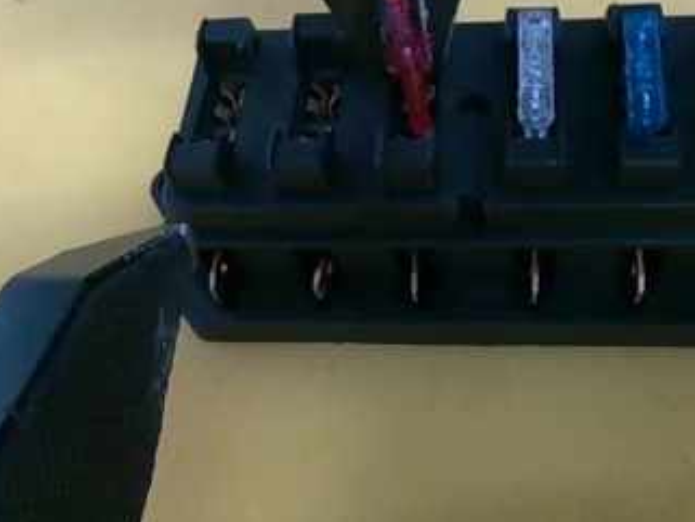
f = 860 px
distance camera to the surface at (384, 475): 12 cm
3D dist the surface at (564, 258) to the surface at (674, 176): 2 cm
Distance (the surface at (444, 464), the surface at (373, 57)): 6 cm
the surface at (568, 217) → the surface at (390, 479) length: 4 cm
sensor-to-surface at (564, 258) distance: 11 cm
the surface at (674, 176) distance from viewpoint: 10 cm
